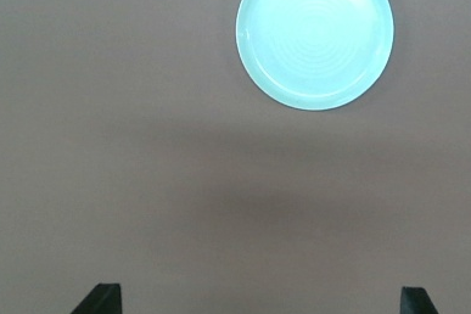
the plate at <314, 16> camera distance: 55.8 cm.
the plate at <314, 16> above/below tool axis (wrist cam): Up 14.8 cm.
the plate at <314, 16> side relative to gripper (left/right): Right.
